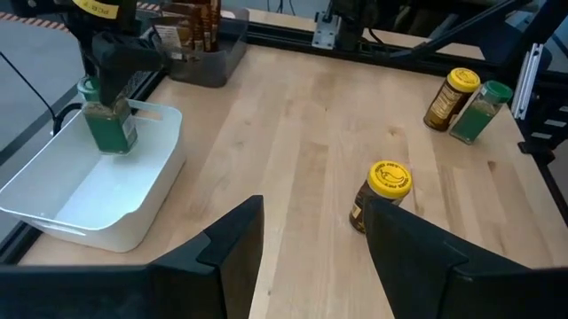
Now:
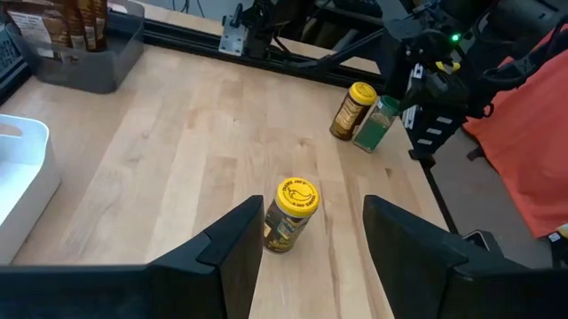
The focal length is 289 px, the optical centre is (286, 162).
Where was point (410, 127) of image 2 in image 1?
[521, 117]
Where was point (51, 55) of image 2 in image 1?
[180, 57]
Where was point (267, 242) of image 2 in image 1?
[356, 223]
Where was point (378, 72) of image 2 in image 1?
[482, 57]
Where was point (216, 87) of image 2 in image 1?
[309, 79]
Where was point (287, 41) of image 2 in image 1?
[379, 32]
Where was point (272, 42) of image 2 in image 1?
[364, 34]
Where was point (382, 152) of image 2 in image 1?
[485, 144]
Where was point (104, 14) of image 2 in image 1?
[217, 21]
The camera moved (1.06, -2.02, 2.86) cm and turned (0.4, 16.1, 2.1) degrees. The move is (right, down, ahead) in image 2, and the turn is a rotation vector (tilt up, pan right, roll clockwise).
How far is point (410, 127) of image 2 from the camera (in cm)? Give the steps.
In image 1: (521, 117)
Lens distortion: small
Without the rotation = (521, 117) rotated by (-0.4, -16.1, -2.1) degrees = (407, 120)
Disparity in y = 120 - 127 = -7 px, too small to triangulate
Depth ~ 67.1 cm
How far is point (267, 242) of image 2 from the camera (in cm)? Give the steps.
In image 1: (356, 223)
Lens distortion: small
Without the rotation = (356, 223) rotated by (-0.4, -16.1, -2.1) degrees = (276, 222)
Disparity in y = 222 - 242 = -20 px
Pixels from centre = 222 - 162 = 60 px
Depth = (focal length * move down - pixels from centre * move ahead) / disparity = (289 * (-2.02) - 60 * 2.86) / (-20) = (-583.78 - 171.6) / (-20) = -755.38 / (-20) = 37.8 cm
